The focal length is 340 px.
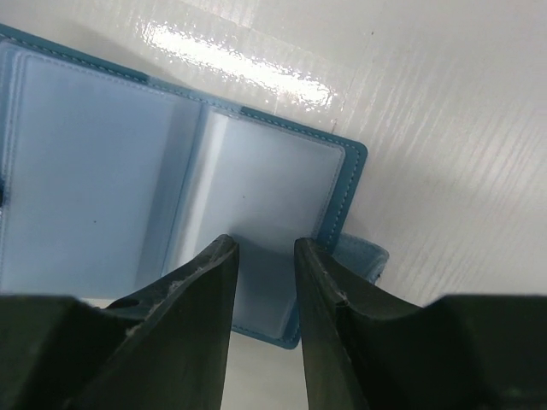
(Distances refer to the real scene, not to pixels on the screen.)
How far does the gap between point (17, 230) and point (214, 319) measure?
9.1 cm

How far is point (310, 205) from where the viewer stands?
149mm

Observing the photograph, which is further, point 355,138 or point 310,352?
point 355,138

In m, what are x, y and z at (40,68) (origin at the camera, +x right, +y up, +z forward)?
(-0.081, 0.047, 0.116)

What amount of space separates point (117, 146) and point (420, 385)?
5.10 inches

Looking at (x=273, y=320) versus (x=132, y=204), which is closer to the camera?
(x=132, y=204)

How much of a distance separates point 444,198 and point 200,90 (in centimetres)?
11.8

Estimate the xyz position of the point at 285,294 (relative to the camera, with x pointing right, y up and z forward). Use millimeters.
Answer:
(7, -43, 159)

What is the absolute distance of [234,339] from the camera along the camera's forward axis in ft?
0.554

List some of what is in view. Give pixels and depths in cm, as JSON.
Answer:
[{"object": "open card holder", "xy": [102, 171], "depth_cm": 13.2}]

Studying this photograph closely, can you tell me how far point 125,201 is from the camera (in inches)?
5.47

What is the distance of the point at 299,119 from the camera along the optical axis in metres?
0.146

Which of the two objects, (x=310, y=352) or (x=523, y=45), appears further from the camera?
(x=523, y=45)

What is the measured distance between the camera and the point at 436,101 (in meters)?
0.141

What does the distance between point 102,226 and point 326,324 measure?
105mm

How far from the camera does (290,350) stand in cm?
16.8

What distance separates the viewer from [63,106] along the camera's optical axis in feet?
0.400

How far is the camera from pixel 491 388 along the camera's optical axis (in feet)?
0.092
